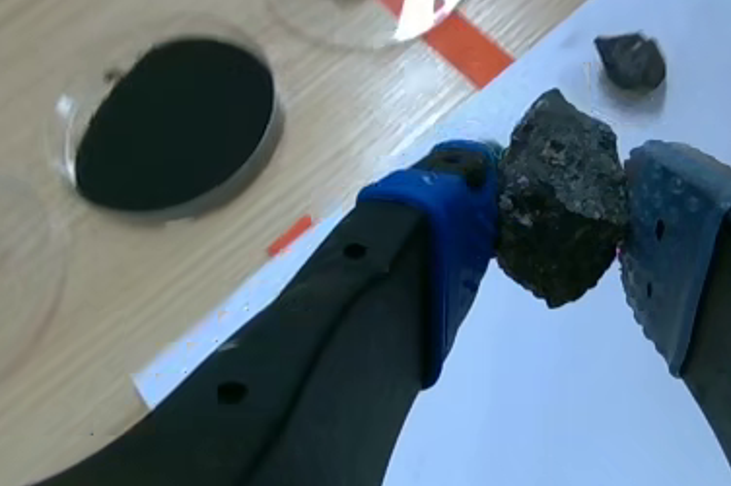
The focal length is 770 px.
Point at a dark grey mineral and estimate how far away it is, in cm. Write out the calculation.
Location: (558, 185)
Edges: (499, 196), (626, 200)
Apparent size = sqrt((626 - 499)^2 + (200 - 196)^2) = 127 px
Physical size: about 2.2 cm
Distance from the camera = focal length * physical size / apparent size = 770 * 2.2 / 127 = 13.3 cm
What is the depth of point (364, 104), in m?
0.293
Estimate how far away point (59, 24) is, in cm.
31.6
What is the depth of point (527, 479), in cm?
23.2
